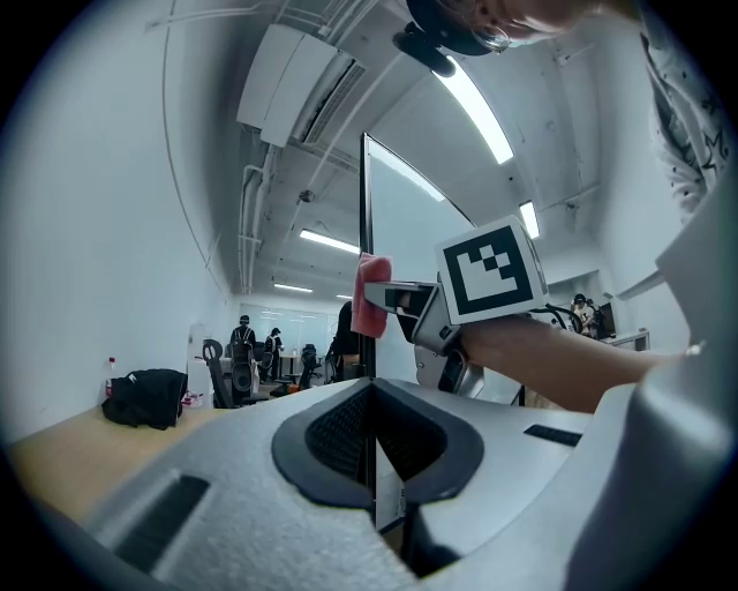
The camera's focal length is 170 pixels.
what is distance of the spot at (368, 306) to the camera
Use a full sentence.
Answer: From where the picture was taken, the spot at (368, 306) is about 0.23 m away.
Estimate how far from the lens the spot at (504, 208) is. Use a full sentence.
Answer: The camera depth at the spot at (504, 208) is 2.53 m.
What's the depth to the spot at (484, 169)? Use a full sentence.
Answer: The camera depth at the spot at (484, 169) is 1.93 m.
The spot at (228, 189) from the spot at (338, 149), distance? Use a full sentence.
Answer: From the spot at (228, 189) to the spot at (338, 149) it is 1.69 m.
